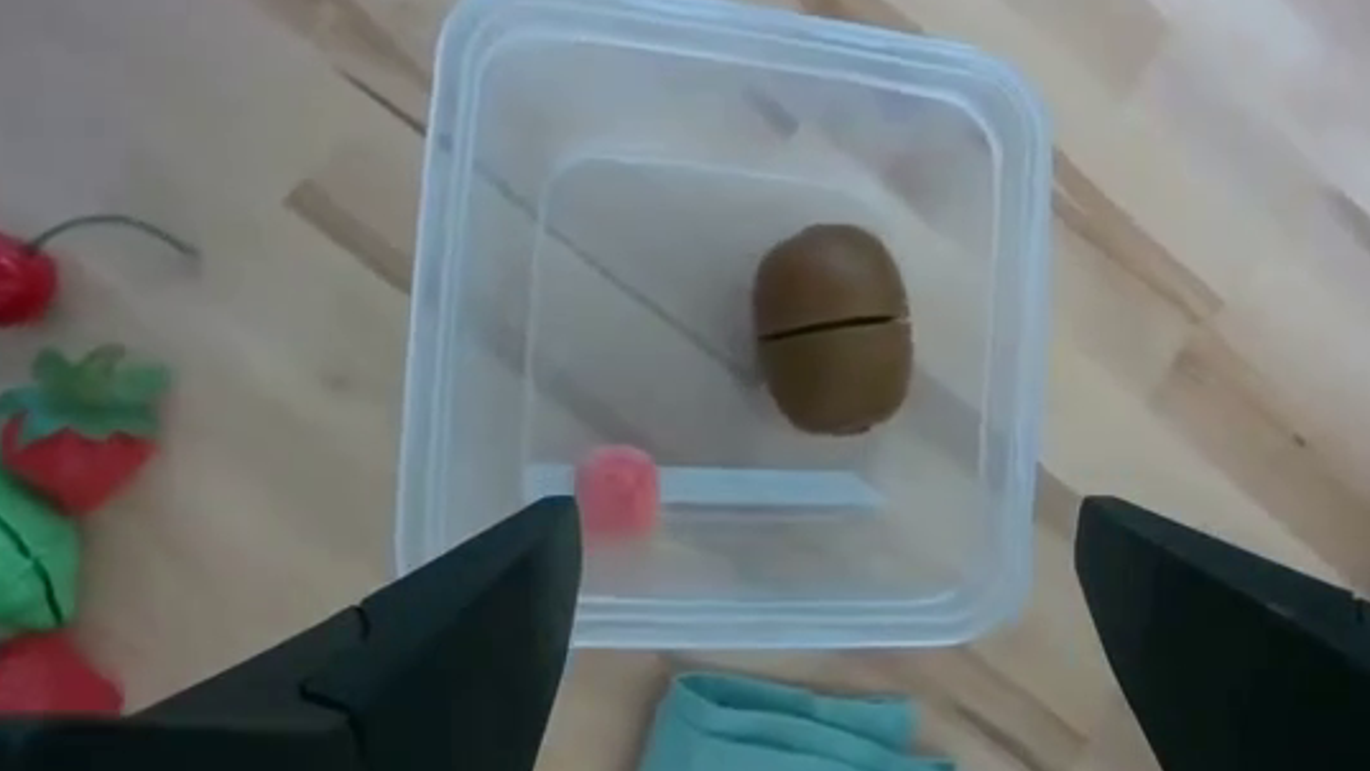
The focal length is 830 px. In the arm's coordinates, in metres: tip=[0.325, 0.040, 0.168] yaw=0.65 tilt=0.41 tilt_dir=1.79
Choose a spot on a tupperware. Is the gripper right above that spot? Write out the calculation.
Tupperware: at (725, 317)
Spot straight below the gripper: (714, 451)
Offset right in the picture ≈ 0.003 m
Offset up in the picture ≈ 0.045 m
Picture right, in the arm's axes = (cos(yaw), sin(yaw)) = (cos(0.65), sin(0.65)) = (0.796, 0.605)
Picture up, in the arm's axes = (-sin(yaw), cos(yaw)) = (-0.605, 0.796)
Move = offset right · picture right + offset up · picture up = 0.003 · (0.796, 0.605) + 0.045 · (-0.605, 0.796) = (-0.025, 0.038) m
Goal = tip + move = (0.325, 0.040) + (-0.025, 0.038) = (0.300, 0.078) m
Length of the move = √((-0.025)² + 0.038²) = 0.045 m
Lined up (within 0.02 m)? 0.045 ≥ 0.02, so no
